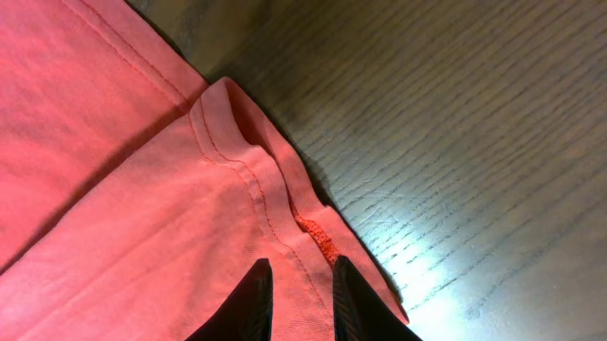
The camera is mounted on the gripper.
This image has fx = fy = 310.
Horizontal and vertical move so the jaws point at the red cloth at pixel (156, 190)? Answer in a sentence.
Adjust 0.068 m left and 0.001 m up.
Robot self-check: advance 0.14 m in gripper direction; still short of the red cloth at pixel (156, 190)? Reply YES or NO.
NO
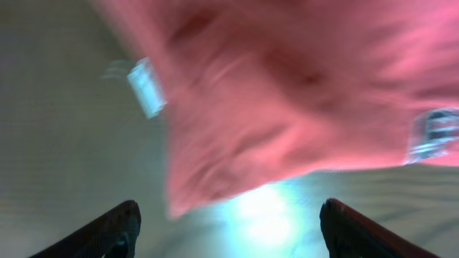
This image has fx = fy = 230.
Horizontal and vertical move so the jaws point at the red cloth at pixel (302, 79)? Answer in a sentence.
Adjust 0.046 m right and 0.035 m up.
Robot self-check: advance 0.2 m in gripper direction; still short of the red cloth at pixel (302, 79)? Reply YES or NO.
NO
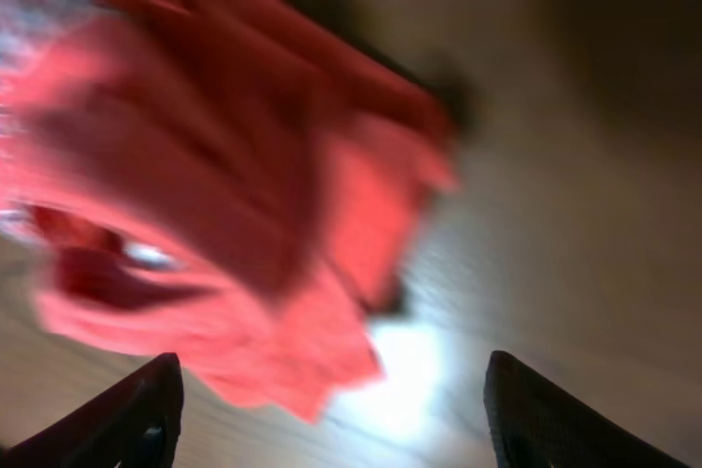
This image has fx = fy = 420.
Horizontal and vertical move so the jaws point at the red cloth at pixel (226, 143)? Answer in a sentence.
Adjust 0.036 m left and 0.039 m up.
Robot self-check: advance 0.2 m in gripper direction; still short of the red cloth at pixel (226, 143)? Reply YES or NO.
NO
